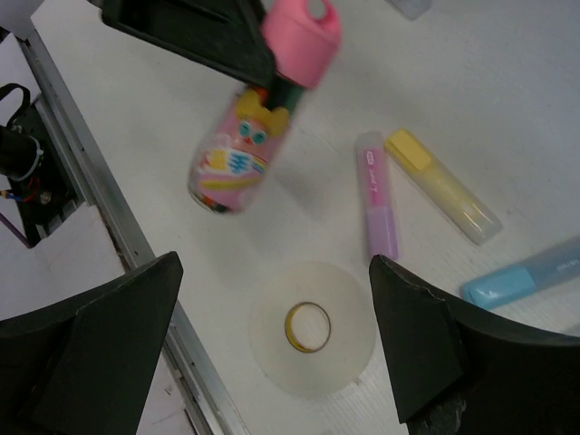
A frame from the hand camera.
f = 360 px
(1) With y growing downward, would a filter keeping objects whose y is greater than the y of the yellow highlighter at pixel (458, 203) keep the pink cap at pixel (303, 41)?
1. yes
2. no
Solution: 2
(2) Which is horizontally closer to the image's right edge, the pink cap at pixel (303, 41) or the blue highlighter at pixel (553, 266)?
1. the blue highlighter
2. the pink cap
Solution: 1
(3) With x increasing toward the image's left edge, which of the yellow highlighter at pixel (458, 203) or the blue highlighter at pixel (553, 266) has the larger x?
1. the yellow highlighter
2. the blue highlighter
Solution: 1
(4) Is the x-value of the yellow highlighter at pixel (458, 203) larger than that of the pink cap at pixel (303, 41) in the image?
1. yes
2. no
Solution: 1
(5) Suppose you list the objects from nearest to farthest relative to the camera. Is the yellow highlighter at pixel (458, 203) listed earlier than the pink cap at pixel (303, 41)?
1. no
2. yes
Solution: 1
